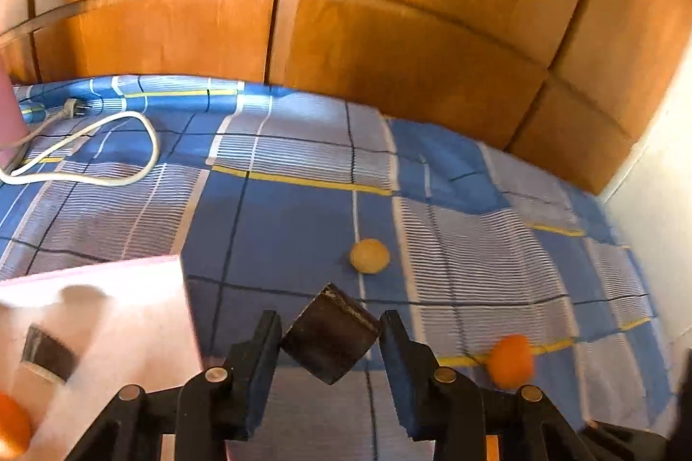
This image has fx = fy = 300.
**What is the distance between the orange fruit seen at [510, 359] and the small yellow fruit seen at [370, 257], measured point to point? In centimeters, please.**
Approximately 12.5 cm.

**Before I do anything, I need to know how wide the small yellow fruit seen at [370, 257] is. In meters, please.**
Approximately 0.026 m.

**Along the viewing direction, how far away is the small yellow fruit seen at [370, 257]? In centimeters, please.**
Approximately 20.7 cm.

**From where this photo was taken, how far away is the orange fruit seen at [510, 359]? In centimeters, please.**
Approximately 16.3 cm.

